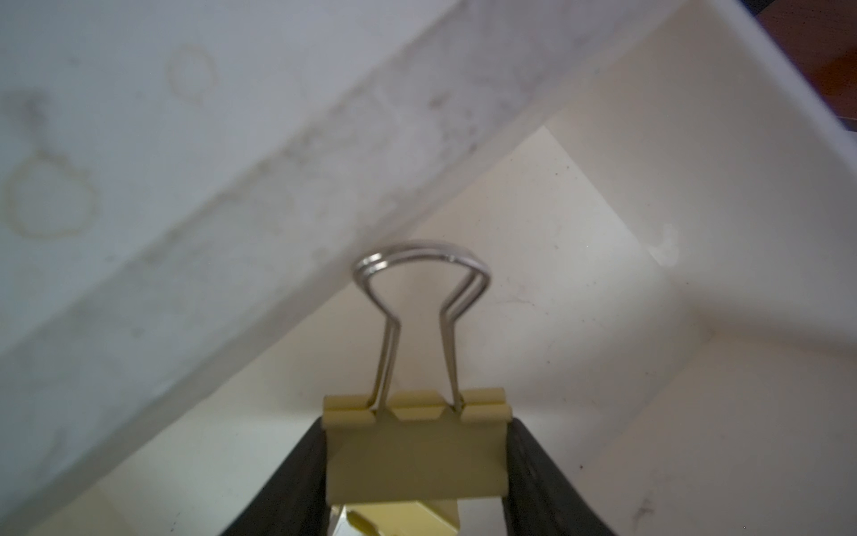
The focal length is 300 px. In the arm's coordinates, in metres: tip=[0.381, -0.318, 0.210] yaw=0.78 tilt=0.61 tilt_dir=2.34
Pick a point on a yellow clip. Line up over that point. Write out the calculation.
Yellow clip: pixel (413, 464)
Going straight down, the gripper lands at: (422, 433)
Offset right in the picture ≈ -0.002 m
Offset up in the picture ≈ -0.005 m
Picture right, in the arm's axes = (cos(yaw), sin(yaw)) = (cos(0.78), sin(0.78)) = (0.711, 0.703)
Picture up, in the arm's axes = (-sin(yaw), cos(yaw)) = (-0.703, 0.711)
Move = offset right × picture right + offset up × picture up = -0.002 × (0.711, 0.703) + (-0.005) × (-0.703, 0.711) = (0.002, -0.005) m
Goal = tip + move = (0.381, -0.318) + (0.002, -0.005) = (0.383, -0.323) m
Distance to move = √(0.002² + (-0.005)²) = 0.005 m
Already lined up (within 0.02 m)? 0.005 < 0.02, so yes
